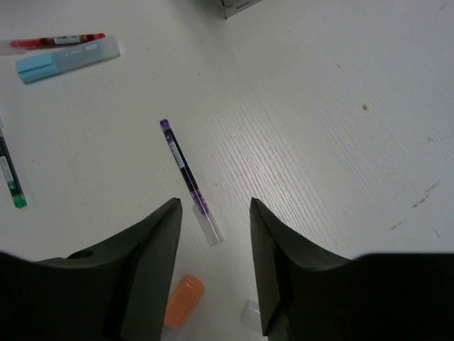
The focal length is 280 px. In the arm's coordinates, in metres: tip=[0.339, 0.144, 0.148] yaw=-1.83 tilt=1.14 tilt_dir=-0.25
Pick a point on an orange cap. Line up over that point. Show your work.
Orange cap: pixel (181, 302)
Spot straight below the gripper: (224, 224)
Offset right in the picture ≈ -0.037 m
Offset up in the picture ≈ -0.071 m
Picture right, in the arm's axes = (cos(yaw), sin(yaw)) = (cos(-1.83), sin(-1.83)) = (-0.256, -0.967)
Picture up, in the arm's axes = (-sin(yaw), cos(yaw)) = (0.967, -0.256)
Move = offset right * picture right + offset up * picture up = -0.037 * (-0.256, -0.967) + (-0.071) * (0.967, -0.256) = (-0.059, 0.054) m
Target = tip + move = (0.339, 0.144) + (-0.059, 0.054) = (0.280, 0.198) m
Length of the move = sqrt((-0.059)^2 + 0.054^2) = 0.080 m
Lined up to begin with (within 0.02 m)? 0.080 >= 0.02, so no
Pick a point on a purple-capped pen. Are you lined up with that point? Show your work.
Purple-capped pen: pixel (213, 234)
Spot straight below the gripper: (224, 224)
Offset right in the picture ≈ -0.010 m
Offset up in the picture ≈ -0.010 m
Picture right, in the arm's axes = (cos(yaw), sin(yaw)) = (cos(-1.83), sin(-1.83)) = (-0.256, -0.967)
Picture up, in the arm's axes = (-sin(yaw), cos(yaw)) = (0.967, -0.256)
Move = offset right * picture right + offset up * picture up = -0.010 * (-0.256, -0.967) + (-0.010) * (0.967, -0.256) = (-0.007, 0.012) m
Target = tip + move = (0.339, 0.144) + (-0.007, 0.012) = (0.332, 0.156) m
Length of the move = sqrt((-0.007)^2 + 0.012^2) = 0.014 m
Lined up (within 0.02 m)? 0.014 < 0.02, so yes
